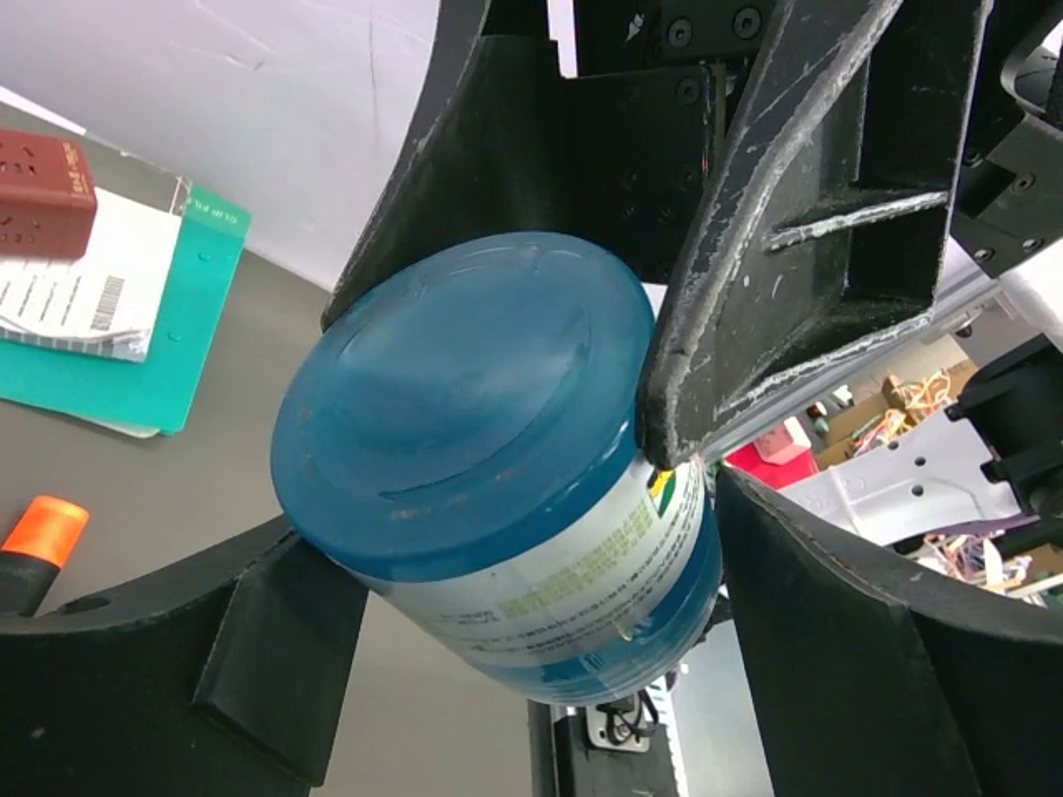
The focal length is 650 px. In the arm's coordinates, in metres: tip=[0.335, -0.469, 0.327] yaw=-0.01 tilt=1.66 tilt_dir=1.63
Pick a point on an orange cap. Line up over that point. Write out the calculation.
Orange cap: at (45, 535)
Where the gripper would land: (544, 482)
Gap right in the image ≈ -0.107 m
Gap up in the image ≈ 0.091 m (measured parallel to the ground, though from here the point appears below the landing spot)
Image right, in the arm's axes = (cos(yaw), sin(yaw)) = (cos(-0.01), sin(-0.01)) = (1.000, -0.010)
Image up, in the arm's axes = (-sin(yaw), cos(yaw)) = (0.010, 1.000)
Move = gap right · image right + gap up · image up = -0.107 · (1.000, -0.010) + 0.091 · (0.010, 1.000) = (-0.106, 0.092) m
Goal = tip + move = (0.335, -0.469) + (-0.106, 0.092) = (0.229, -0.377) m
Distance to move = √((-0.106)² + 0.092²) = 0.140 m
Lined up already (within 0.02 m)? 0.140 ≥ 0.02, so no
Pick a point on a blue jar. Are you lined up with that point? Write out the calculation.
Blue jar: at (459, 460)
Where the gripper would land: (544, 482)
Gap right in the image ≈ -0.041 m
Gap up in the image ≈ -0.040 m (measured parallel to the ground, though from here the point appears above the landing spot)
Image right, in the arm's axes = (cos(yaw), sin(yaw)) = (cos(-0.01), sin(-0.01)) = (1.000, -0.010)
Image up, in the arm's axes = (-sin(yaw), cos(yaw)) = (0.010, 1.000)
Move = gap right · image right + gap up · image up = -0.041 · (1.000, -0.010) + (-0.040) · (0.010, 1.000) = (-0.041, -0.040) m
Goal = tip + move = (0.335, -0.469) + (-0.041, -0.040) = (0.294, -0.509) m
Distance to move = √((-0.041)² + (-0.040)²) = 0.057 m
Lined up (within 0.02 m)? 0.057 ≥ 0.02, so no
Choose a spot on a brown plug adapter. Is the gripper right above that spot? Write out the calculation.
Brown plug adapter: at (45, 181)
Where the gripper would land: (544, 482)
Gap right in the image ≈ -0.204 m
Gap up in the image ≈ 0.258 m
Image right, in the arm's axes = (cos(yaw), sin(yaw)) = (cos(-0.01), sin(-0.01)) = (1.000, -0.010)
Image up, in the arm's axes = (-sin(yaw), cos(yaw)) = (0.010, 1.000)
Move = gap right · image right + gap up · image up = -0.204 · (1.000, -0.010) + 0.258 · (0.010, 1.000) = (-0.201, 0.260) m
Goal = tip + move = (0.335, -0.469) + (-0.201, 0.260) = (0.134, -0.209) m
Distance to move = √((-0.201)² + 0.260²) = 0.329 m
Lined up (within 0.02 m)? 0.329 ≥ 0.02, so no
